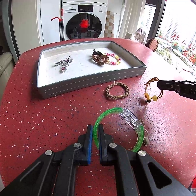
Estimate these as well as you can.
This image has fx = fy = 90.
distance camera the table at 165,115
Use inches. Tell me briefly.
It's 7.2 inches away.

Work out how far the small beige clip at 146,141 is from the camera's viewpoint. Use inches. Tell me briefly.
The depth is 5.4 inches.

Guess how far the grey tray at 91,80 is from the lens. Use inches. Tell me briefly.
The grey tray at 91,80 sits about 7.7 inches away.

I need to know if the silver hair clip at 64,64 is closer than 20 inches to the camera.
yes

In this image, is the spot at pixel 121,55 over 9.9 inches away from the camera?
yes

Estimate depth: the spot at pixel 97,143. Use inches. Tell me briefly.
4.3 inches or so.

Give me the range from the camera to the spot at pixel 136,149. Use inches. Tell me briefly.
Estimated at 4.2 inches.

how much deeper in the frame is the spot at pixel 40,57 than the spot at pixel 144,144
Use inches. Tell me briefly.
Roughly 3.5 inches farther from the camera.

